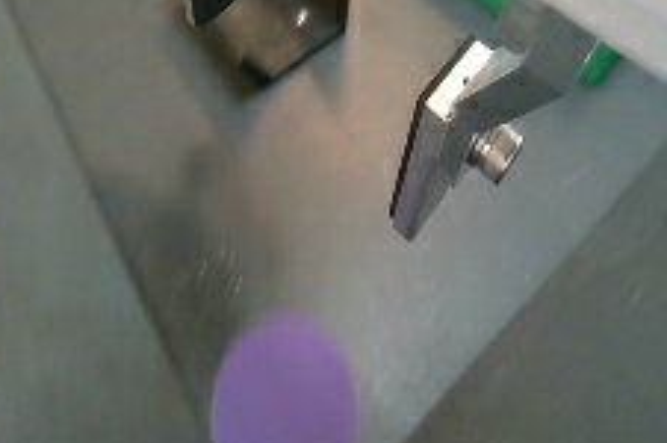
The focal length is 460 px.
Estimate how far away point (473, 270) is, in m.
0.289
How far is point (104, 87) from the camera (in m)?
0.365
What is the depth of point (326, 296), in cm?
28.3
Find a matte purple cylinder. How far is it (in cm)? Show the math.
Position in the image: (284, 406)
Endpoints: (213, 434), (355, 434)
Size in the image = 355 - 213 = 142 px
Real size ~ 4.7 cm
Depth = focal length * real size / size in the image = 460 * 4.7 / 142 = 15.2 cm
